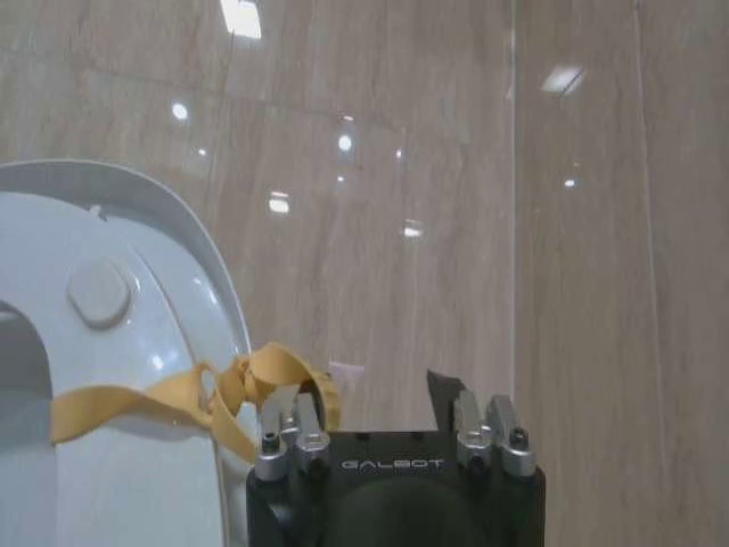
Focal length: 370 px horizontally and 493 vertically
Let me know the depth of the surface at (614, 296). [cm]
41.9 centimetres
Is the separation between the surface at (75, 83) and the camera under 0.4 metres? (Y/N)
N
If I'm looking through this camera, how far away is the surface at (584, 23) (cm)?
54.1 centimetres
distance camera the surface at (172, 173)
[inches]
21.5 inches
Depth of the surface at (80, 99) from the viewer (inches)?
21.8 inches
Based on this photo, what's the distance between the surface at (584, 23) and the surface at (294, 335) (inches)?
21.3 inches
